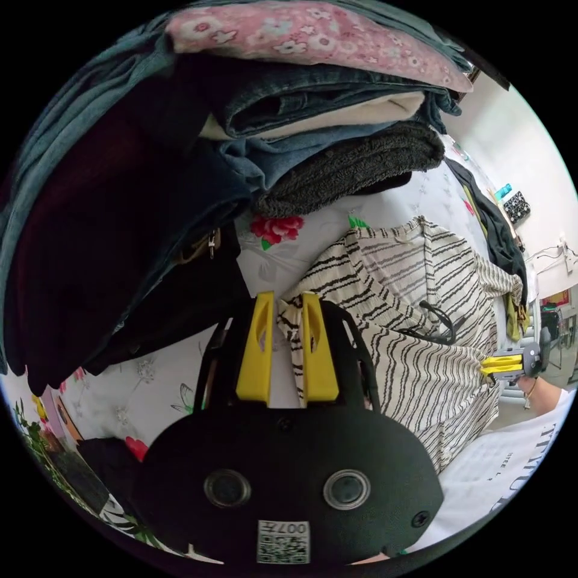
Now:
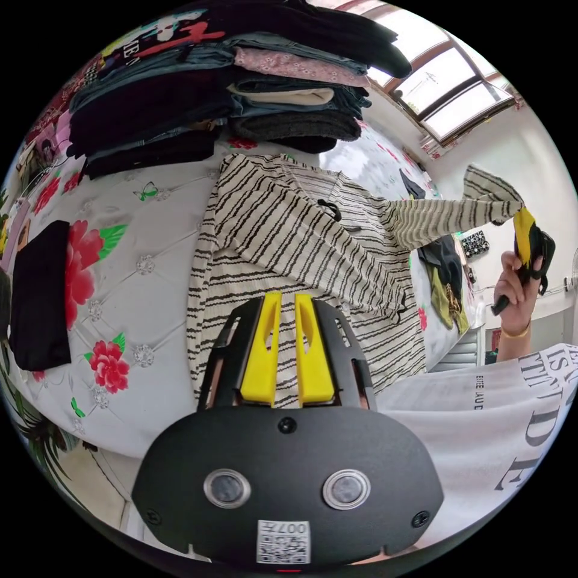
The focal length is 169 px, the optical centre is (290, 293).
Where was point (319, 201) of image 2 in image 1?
[420, 303]
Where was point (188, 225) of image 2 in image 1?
hidden
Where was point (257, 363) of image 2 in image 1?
moved
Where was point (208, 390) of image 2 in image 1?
on the gripper
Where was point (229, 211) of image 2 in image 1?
hidden
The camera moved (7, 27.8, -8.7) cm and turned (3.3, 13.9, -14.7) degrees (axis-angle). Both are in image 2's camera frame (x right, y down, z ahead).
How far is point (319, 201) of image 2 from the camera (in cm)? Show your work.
In image 1: (420, 303)
Lens distortion: too large to triangulate
Depth by eye ~ 34.0 cm
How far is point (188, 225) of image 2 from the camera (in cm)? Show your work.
In image 1: hidden, so can't triangulate
Depth by eye ~ 22.2 cm
